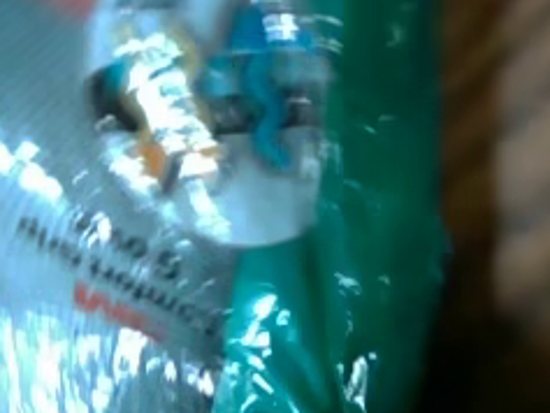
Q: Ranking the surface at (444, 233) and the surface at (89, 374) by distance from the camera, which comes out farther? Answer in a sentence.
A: Checking the surface at (444, 233) against the surface at (89, 374), the farther from the camera turns out to be the surface at (89, 374).
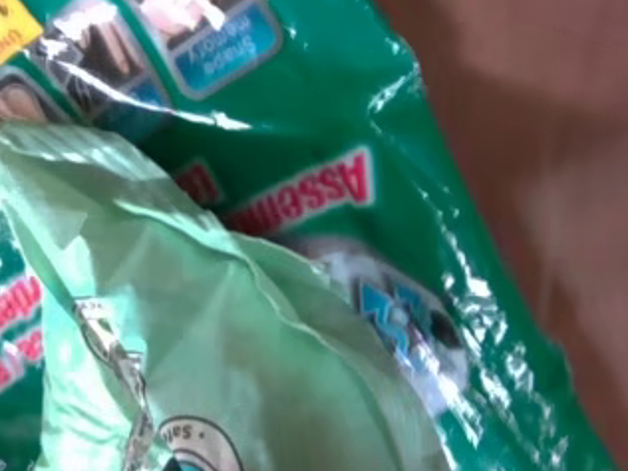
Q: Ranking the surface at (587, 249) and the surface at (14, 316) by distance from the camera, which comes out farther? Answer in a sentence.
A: Checking the surface at (587, 249) against the surface at (14, 316), the farther from the camera turns out to be the surface at (14, 316).
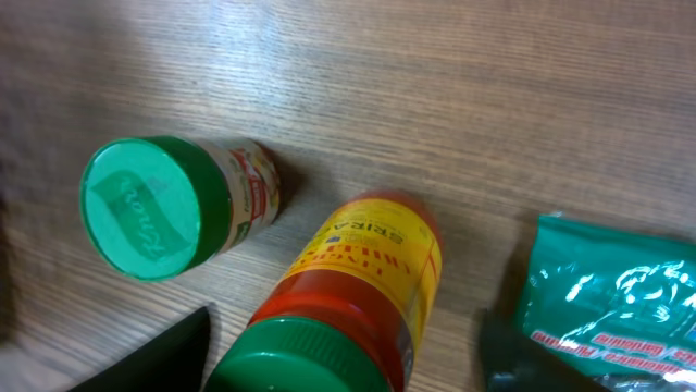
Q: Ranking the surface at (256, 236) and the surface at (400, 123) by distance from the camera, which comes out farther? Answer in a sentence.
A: Checking the surface at (256, 236) against the surface at (400, 123), the farther from the camera turns out to be the surface at (256, 236).
